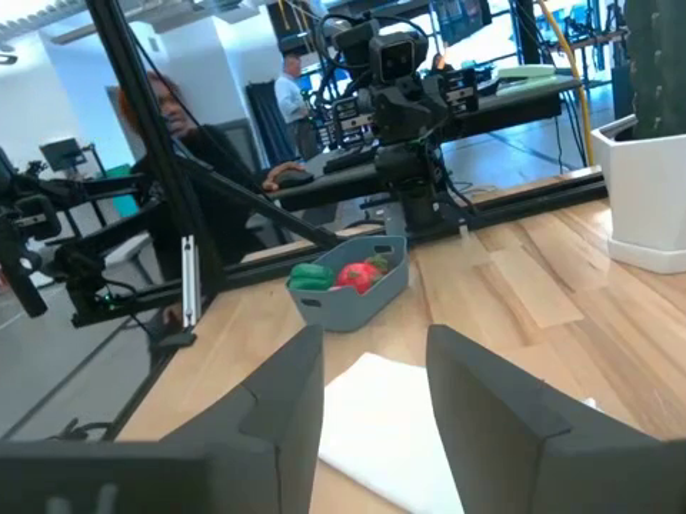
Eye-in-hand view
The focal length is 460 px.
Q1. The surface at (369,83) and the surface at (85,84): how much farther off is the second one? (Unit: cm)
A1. By about 386.6 cm.

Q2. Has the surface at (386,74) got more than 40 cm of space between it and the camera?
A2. Yes

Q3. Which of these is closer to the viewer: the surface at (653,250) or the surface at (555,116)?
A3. Pretty sure it's the surface at (653,250).

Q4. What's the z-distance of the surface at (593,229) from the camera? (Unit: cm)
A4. I'd estimate 60.2 cm.

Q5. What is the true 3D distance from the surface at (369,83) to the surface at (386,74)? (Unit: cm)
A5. Approximately 4.8 cm.

